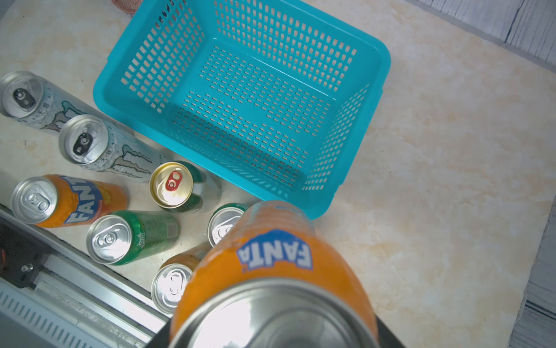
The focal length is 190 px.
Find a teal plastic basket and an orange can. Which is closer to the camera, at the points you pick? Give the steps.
Teal plastic basket: at (250, 83), depth ≈ 37.6 cm
Orange can: at (53, 201), depth ≈ 23.9 cm
Depths: 23.9 < 37.6
Answer: orange can
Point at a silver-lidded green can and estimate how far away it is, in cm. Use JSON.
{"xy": [128, 236], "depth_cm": 23.8}
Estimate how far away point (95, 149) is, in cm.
21.6
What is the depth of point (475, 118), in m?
0.371
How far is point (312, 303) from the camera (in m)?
0.052
